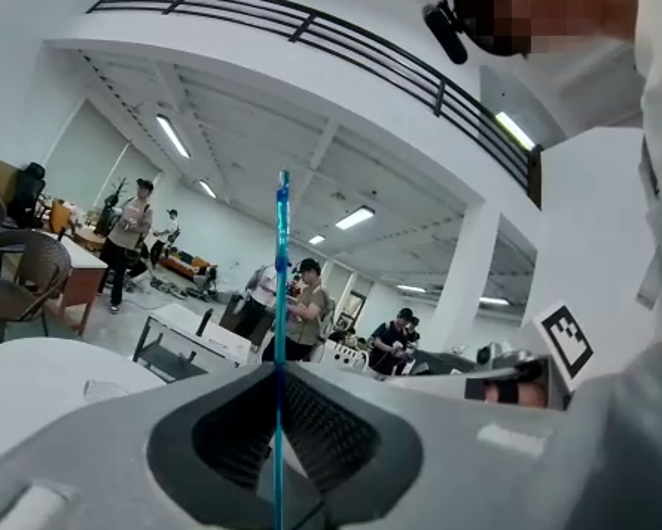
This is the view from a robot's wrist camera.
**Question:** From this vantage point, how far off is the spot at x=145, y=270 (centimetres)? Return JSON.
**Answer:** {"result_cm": 338.6}

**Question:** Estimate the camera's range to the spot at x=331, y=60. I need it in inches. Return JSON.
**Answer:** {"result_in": 59.2}

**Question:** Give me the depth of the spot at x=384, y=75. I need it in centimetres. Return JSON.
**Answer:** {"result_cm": 182.2}

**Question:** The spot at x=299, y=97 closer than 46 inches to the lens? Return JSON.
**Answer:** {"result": false}

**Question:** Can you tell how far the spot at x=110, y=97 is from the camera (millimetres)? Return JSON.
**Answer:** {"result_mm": 2102}

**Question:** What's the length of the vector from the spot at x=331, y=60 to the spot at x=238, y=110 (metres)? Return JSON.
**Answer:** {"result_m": 1.353}

